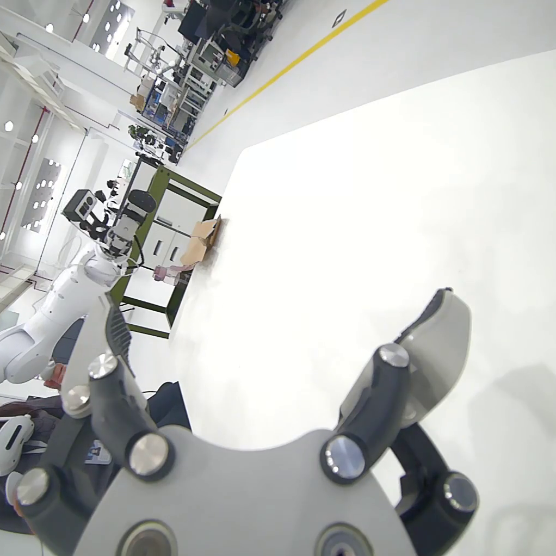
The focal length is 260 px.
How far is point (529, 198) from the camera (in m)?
0.162
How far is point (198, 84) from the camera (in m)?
4.525
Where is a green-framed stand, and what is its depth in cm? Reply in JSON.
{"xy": [165, 180], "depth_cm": 96.0}
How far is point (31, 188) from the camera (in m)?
5.515
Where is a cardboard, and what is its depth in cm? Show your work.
Location: (204, 234)
Edge pixels: (190, 265), (211, 220)
Span in pixels = √((211 - 190)² + (265 - 220)²) = 50 px
Real span ≈ 13.3 cm
Distance = focal length · real span / span in pixels = 260 · 13.3 / 50 = 69.2 cm
